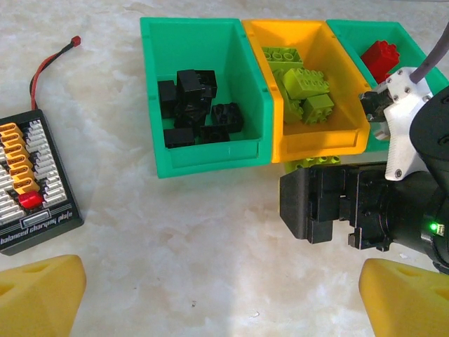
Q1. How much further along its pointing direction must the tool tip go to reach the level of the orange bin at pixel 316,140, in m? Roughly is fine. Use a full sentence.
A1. Ignoring sideways offset, the orange bin at pixel 316,140 is ahead of the fingertips along the gripper's pointing direction by 0.21 m.

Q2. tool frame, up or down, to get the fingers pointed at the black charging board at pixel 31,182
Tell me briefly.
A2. It's down in the gripper's frame.

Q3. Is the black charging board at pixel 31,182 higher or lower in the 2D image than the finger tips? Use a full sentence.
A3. The black charging board at pixel 31,182 is higher in the 2D image.

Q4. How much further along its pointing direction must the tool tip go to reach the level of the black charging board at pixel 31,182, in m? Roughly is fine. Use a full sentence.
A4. Ignoring sideways offset, the black charging board at pixel 31,182 is ahead of the fingertips along the gripper's pointing direction by 0.15 m.

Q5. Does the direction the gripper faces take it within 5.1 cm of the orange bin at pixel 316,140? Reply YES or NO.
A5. NO

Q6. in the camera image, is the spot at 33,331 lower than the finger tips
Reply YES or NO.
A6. YES.

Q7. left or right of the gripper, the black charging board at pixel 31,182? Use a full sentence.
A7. Measured against the claw, the black charging board at pixel 31,182 lies left.

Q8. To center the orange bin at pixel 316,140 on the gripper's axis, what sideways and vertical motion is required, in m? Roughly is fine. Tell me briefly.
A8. It's 0.10 m right and 0.03 m down.

